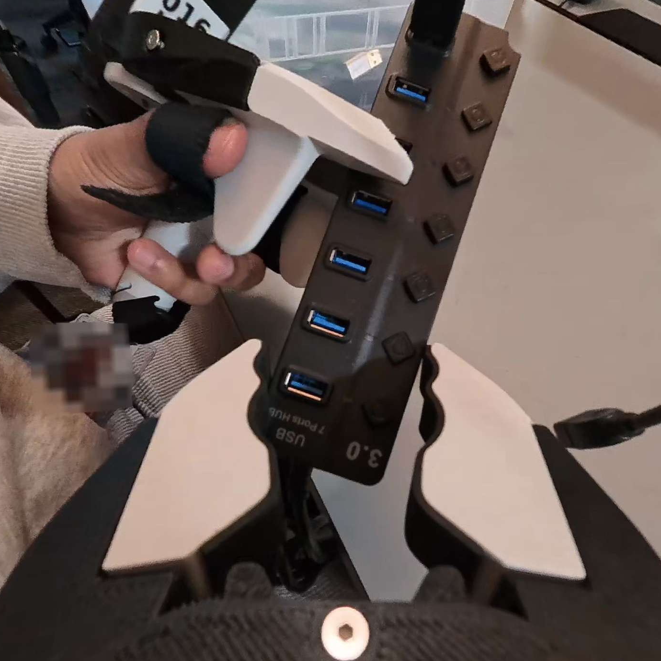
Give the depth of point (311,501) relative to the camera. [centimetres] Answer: about 17.7 cm
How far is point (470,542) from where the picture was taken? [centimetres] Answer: about 6.2 cm
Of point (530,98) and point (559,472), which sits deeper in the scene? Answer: point (530,98)
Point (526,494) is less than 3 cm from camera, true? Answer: no
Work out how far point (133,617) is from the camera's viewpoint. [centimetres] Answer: about 5.3 cm
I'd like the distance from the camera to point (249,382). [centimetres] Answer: about 10.5 cm
